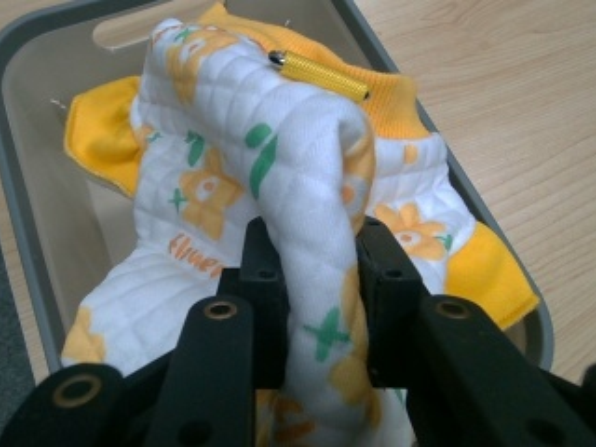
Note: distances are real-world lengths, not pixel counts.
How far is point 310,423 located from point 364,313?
0.024 meters

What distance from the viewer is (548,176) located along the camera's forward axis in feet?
0.971

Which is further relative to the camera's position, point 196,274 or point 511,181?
point 511,181

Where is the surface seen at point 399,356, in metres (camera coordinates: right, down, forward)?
(0.020, 0.027, 0.083)

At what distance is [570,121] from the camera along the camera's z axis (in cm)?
31.2

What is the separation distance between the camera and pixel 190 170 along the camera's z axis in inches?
5.51

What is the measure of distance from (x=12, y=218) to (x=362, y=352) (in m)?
0.164

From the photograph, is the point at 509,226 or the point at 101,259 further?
the point at 509,226

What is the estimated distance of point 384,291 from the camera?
8.0 centimetres

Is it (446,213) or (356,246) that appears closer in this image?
(356,246)

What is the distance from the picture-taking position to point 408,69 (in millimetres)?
318

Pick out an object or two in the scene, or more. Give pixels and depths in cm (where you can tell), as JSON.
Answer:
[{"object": "bin", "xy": [25, 231], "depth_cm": 16.7}, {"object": "small yellow metal rod", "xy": [319, 77]}, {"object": "white quilted cloth", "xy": [269, 176], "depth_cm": 8.5}]

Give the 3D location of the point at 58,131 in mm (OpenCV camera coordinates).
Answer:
(-153, -59, 248)

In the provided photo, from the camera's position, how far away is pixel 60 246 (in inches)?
7.53

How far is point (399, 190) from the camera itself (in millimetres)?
157

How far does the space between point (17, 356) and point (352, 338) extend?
929 mm

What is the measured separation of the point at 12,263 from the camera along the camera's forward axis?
24.8cm

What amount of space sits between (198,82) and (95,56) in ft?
0.590
